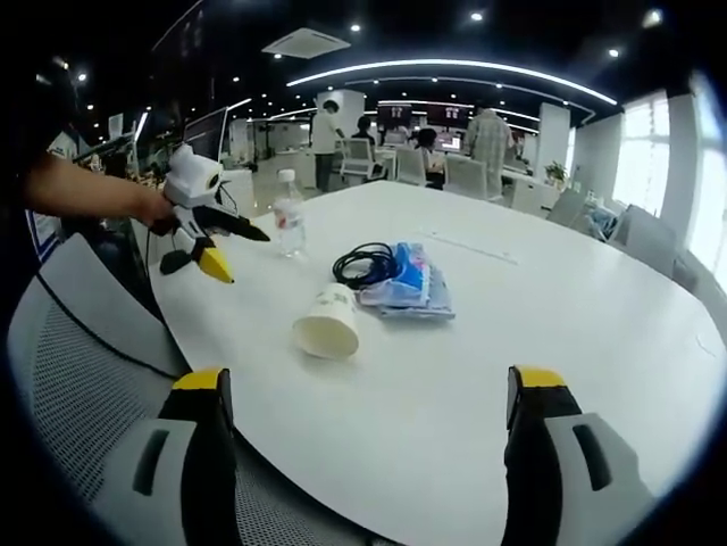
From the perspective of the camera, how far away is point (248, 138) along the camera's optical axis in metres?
4.813

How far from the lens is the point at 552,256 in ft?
1.779

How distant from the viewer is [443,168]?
2.313 meters

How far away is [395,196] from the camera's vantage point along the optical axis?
959 mm

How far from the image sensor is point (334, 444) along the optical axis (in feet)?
0.588

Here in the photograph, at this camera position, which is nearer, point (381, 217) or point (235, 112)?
point (381, 217)

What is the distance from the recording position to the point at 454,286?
41.5 cm

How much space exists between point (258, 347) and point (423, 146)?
2.674 metres

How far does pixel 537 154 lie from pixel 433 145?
360.0 cm

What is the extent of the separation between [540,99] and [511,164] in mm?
1924

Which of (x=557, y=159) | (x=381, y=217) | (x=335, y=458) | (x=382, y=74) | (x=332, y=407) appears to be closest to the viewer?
(x=335, y=458)

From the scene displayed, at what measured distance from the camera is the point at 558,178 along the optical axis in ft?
7.912

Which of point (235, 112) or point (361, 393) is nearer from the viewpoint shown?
point (361, 393)

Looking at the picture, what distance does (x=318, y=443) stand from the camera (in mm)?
179

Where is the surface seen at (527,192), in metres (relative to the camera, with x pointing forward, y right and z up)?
(2.432, 2.006, 0.954)

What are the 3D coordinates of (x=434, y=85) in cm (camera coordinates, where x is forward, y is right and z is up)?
(443.3, 161.0, 444.2)

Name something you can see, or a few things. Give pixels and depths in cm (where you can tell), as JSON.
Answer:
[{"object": "black rubbery cable coil", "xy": [366, 264]}, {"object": "paper cup", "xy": [327, 322], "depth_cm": 25.2}, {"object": "clear plastic bottle", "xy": [291, 223]}, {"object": "glossy blue plastic packet", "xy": [407, 281], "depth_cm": 34.5}]

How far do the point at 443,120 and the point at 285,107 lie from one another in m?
4.418
